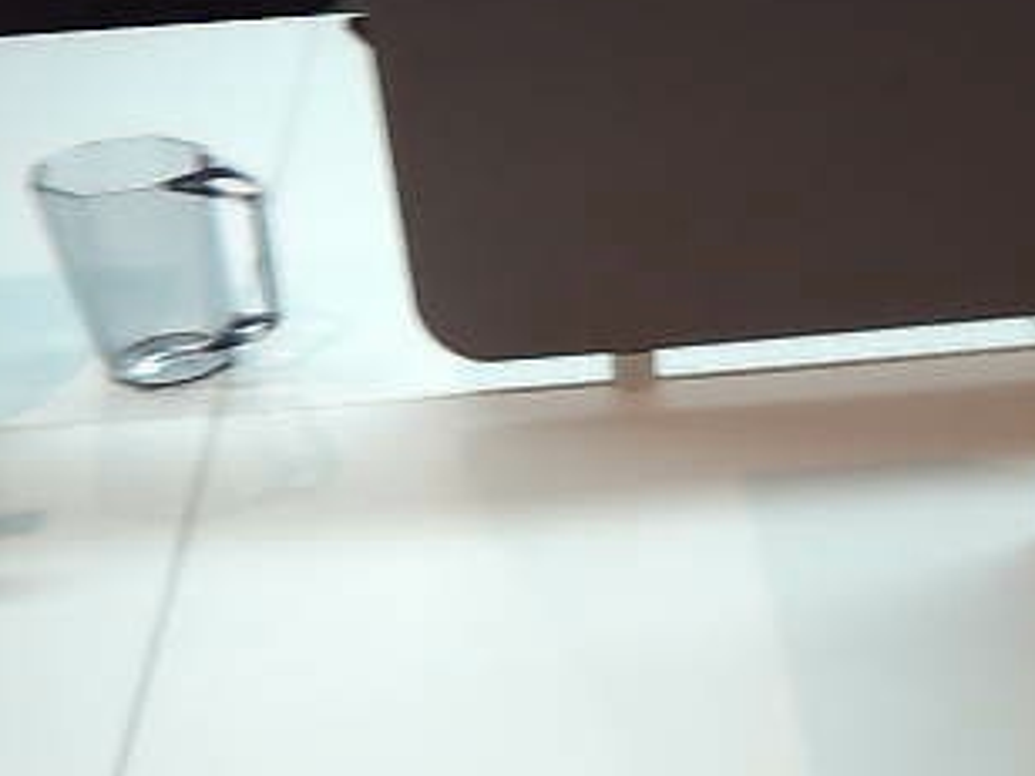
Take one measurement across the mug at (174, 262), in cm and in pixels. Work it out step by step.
Real span ~ 12.2 cm
Edge pixels: (127, 138), (216, 374)
Span in the image = sqrt((216 - 127)**2 + (374 - 138)**2) = 252 px
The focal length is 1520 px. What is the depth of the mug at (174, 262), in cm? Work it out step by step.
Distance = focal length * real span / span in the image = 1520 * 12.2 / 252 = 73.6 cm
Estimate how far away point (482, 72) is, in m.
0.641
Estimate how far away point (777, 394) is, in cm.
74.9
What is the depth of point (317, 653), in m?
0.587
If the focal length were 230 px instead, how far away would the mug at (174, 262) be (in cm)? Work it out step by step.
Distance = focal length * real span / span in the image = 230 * 12.2 / 252 = 11.1 cm
